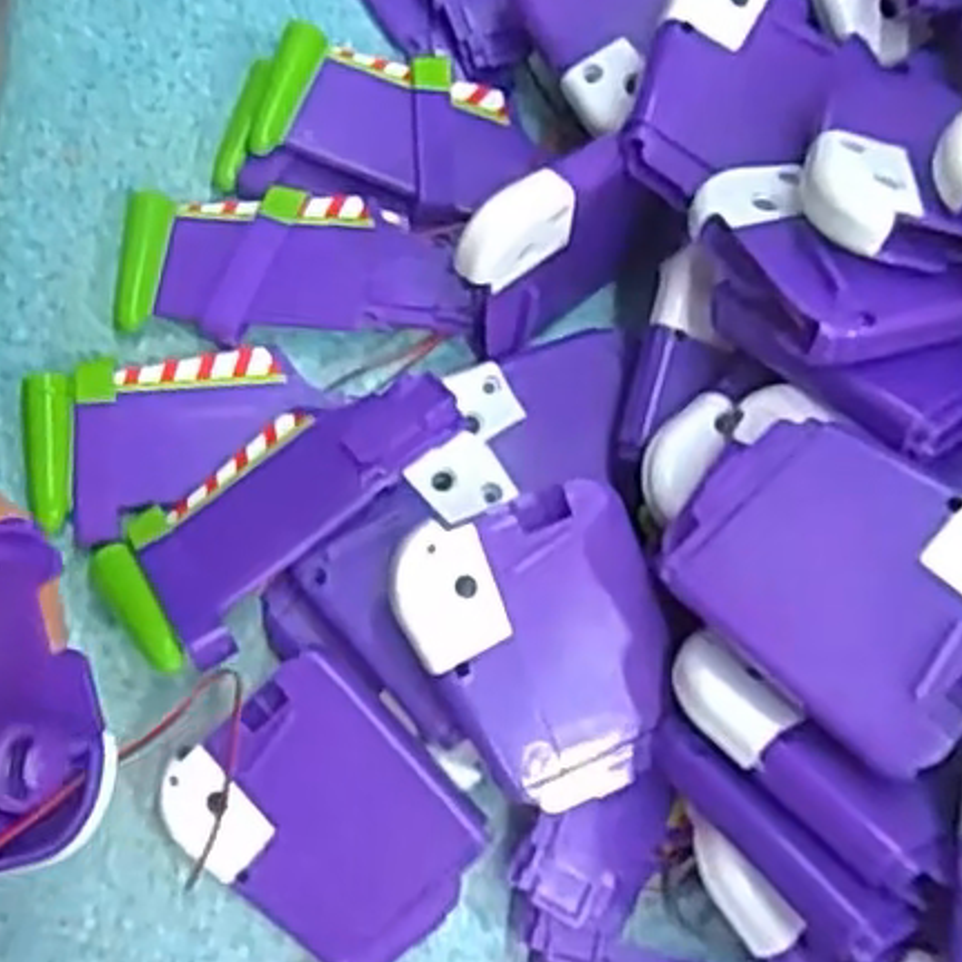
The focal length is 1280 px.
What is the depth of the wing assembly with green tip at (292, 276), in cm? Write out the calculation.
Edge pixels: (114, 289), (467, 289)
True size ~ 9.0 cm
Size in the image = 467 - 114 = 353 px
Depth = focal length * true size / size in the image = 1280 * 9.0 / 353 = 32.6 cm
